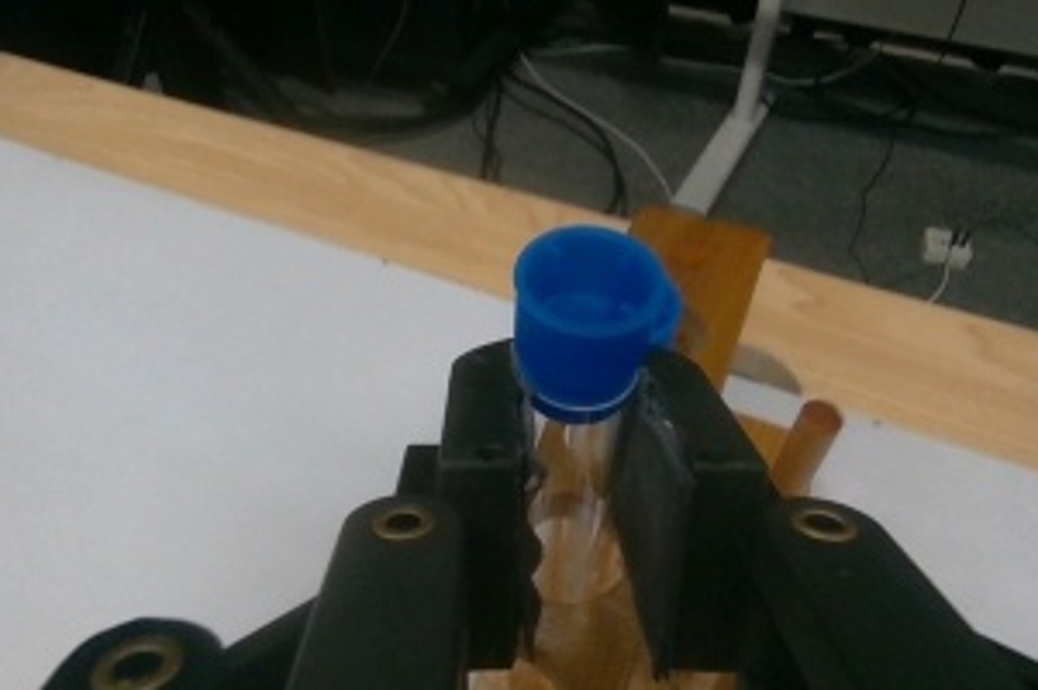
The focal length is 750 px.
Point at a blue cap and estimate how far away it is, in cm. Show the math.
Pixel: (601, 305)
Endpoints: (598, 229), (598, 419)
Span in the image = 419 − 229 = 190 px
Real span ≈ 2.1 cm
Depth = focal length × real span / span in the image = 750 × 2.1 / 190 = 8.3 cm
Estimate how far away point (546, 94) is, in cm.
171.5
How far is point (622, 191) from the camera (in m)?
1.46
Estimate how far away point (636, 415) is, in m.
0.09
